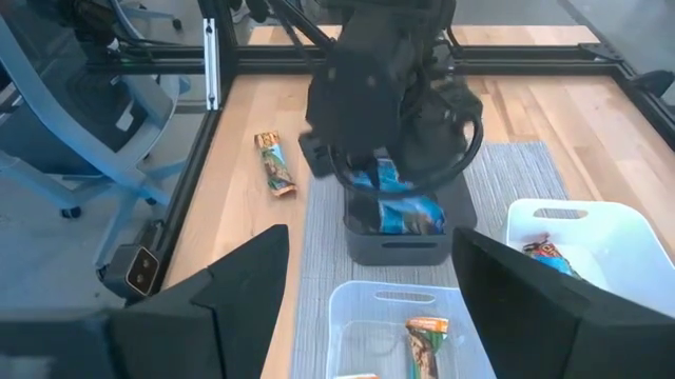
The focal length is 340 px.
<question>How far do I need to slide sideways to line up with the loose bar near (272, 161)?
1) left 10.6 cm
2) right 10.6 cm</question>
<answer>1) left 10.6 cm</answer>
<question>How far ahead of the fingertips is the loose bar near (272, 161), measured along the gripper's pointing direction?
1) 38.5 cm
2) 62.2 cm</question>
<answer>1) 38.5 cm</answer>
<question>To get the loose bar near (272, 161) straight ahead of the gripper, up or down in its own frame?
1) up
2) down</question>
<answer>2) down</answer>
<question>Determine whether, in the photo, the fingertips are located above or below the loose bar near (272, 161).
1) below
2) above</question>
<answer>1) below</answer>
